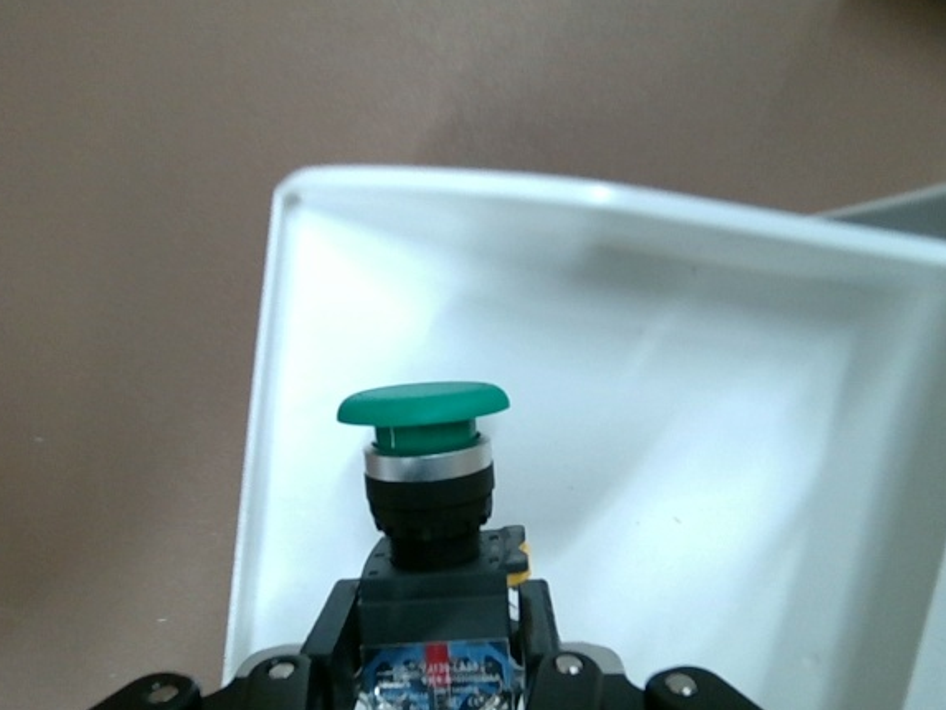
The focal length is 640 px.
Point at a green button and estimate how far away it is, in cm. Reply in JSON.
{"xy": [421, 418], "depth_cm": 14.1}
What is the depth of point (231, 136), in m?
0.261
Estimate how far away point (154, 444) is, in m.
0.277
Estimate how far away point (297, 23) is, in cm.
25.6
